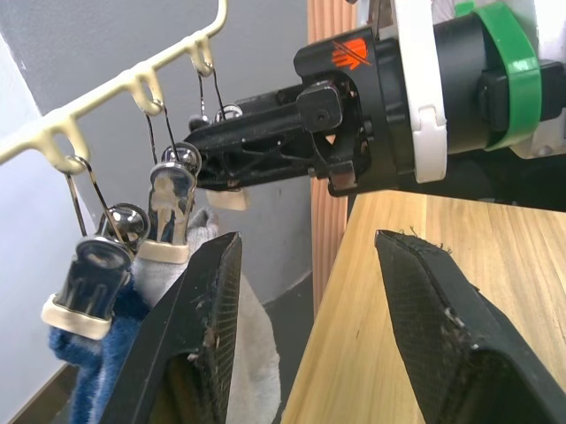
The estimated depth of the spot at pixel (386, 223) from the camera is four hundred forty-one millimetres.
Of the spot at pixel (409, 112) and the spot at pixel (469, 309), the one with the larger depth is the spot at pixel (409, 112).
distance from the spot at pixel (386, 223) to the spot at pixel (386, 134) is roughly three hundred forty-four millimetres
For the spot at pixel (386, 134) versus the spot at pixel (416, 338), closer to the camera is the spot at pixel (416, 338).
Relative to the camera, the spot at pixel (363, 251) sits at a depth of four hundred eleven millimetres.
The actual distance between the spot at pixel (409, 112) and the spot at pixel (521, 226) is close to three hundred eighty-nine millimetres.
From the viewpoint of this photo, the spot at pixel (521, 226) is four hundred four millimetres away.
